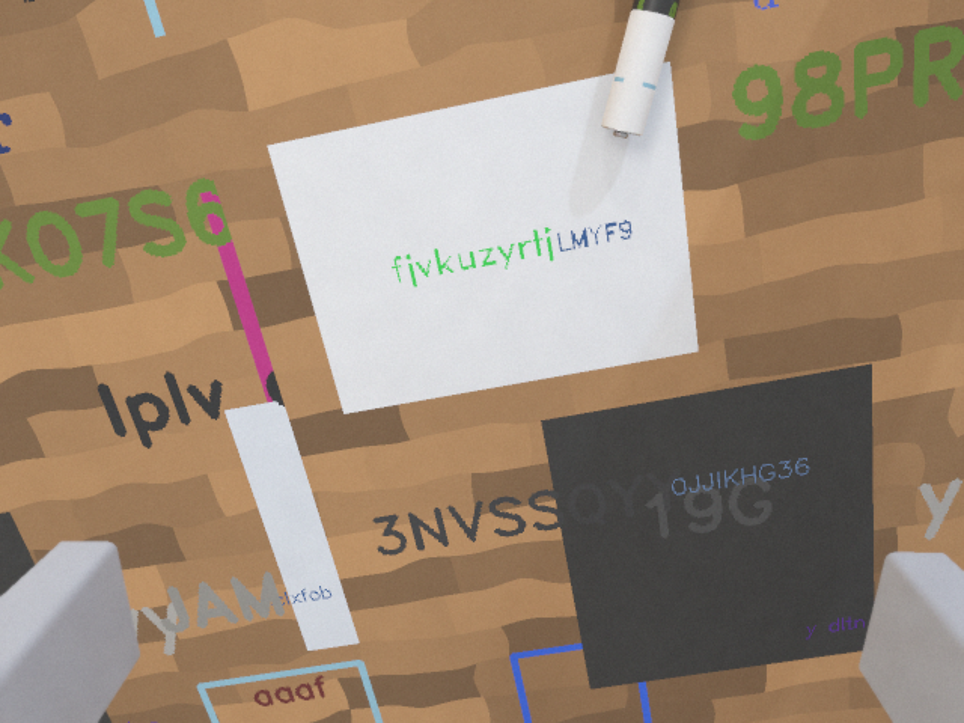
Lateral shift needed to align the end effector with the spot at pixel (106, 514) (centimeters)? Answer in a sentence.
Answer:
To line the gripper up with the spot at pixel (106, 514), it needs to move 12 cm left.
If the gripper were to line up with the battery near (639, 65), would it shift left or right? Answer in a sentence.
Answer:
Aligning the TCP with the battery near (639, 65) requires a shift to the right.
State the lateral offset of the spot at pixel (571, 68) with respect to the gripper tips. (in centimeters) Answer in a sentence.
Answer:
Measured sideways from the fingers, the position of the spot at pixel (571, 68) is 2 cm right.
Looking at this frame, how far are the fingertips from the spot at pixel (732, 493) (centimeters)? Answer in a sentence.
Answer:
Measured at the fingertips, my distance to the spot at pixel (732, 493) is 14 cm.
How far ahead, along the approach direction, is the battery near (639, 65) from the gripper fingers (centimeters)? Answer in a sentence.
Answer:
To be level with the battery near (639, 65), the gripper must still advance 10 cm.
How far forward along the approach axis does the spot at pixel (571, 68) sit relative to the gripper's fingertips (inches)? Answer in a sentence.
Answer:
Ignoring sideways offset, the spot at pixel (571, 68) is ahead of the fingertips along the gripper's pointing direction by 4 in.
